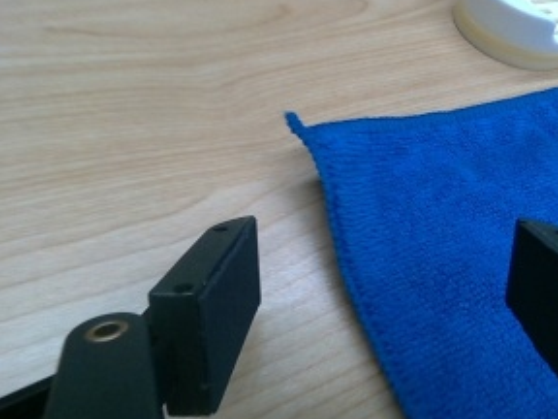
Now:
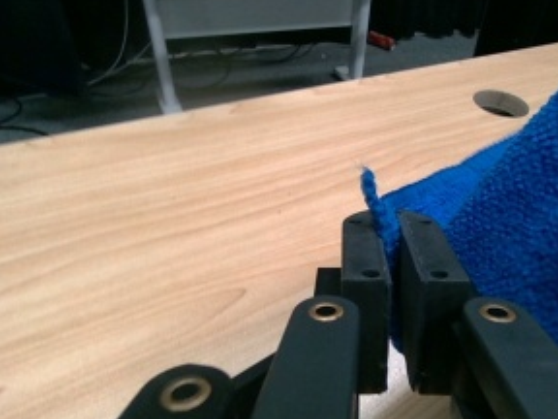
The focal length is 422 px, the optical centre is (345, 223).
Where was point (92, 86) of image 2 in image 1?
out of view
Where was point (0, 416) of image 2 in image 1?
out of view
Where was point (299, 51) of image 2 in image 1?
out of view
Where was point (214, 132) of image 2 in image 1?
out of view
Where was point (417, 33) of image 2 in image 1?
out of view
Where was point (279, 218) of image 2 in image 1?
out of view
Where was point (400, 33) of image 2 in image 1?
out of view
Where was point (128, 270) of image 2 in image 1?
out of view
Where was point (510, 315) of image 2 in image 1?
on the gripper
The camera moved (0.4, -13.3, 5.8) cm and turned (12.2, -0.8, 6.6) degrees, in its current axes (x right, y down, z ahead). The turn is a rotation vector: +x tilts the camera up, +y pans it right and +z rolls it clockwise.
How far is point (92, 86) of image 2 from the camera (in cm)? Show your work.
In image 1: out of view, so can't triangulate
Depth by eye ~ 156.2 cm
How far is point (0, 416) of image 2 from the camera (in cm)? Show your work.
In image 1: out of view, so can't triangulate
Depth by eye ~ 15.4 cm
